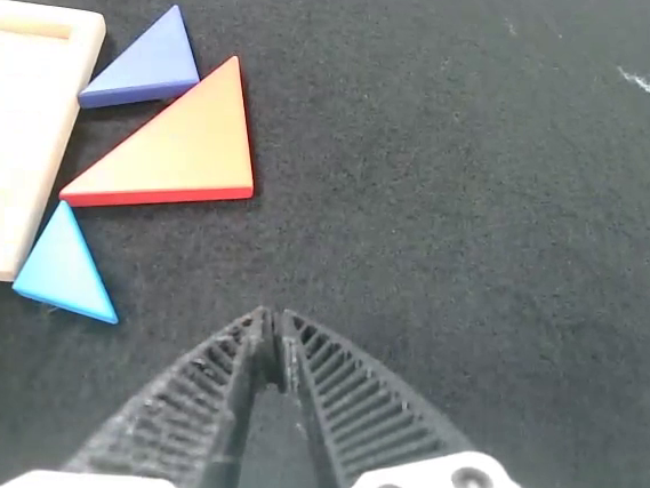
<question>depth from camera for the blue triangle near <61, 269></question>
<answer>Around 16.5 cm.</answer>
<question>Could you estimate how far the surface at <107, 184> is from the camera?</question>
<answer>The camera is 18.4 cm from the surface at <107, 184>.</answer>
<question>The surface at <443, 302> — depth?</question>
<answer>The camera is 19.1 cm from the surface at <443, 302>.</answer>
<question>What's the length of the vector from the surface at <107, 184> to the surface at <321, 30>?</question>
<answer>It comes to 12.0 cm.</answer>
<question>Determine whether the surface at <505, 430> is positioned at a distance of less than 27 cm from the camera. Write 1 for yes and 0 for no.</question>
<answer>1</answer>
